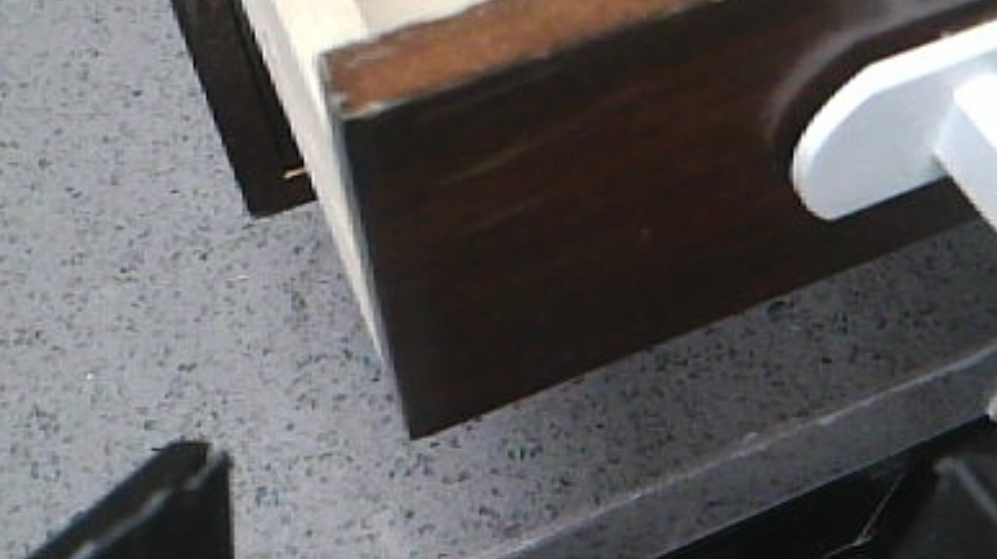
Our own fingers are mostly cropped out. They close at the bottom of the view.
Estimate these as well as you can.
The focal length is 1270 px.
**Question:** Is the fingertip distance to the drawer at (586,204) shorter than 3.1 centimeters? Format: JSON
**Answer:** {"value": false}

